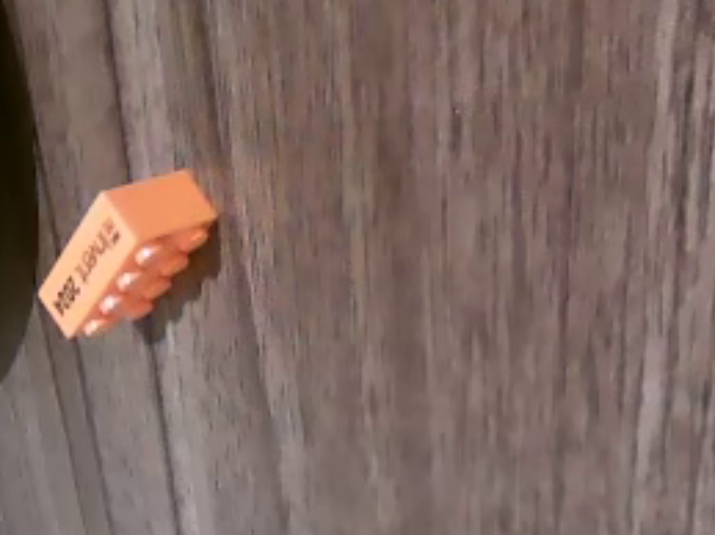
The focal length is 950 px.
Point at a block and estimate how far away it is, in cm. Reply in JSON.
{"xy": [139, 233], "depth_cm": 15.9}
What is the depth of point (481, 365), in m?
0.147
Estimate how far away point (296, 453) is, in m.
0.183
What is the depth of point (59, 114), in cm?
19.1
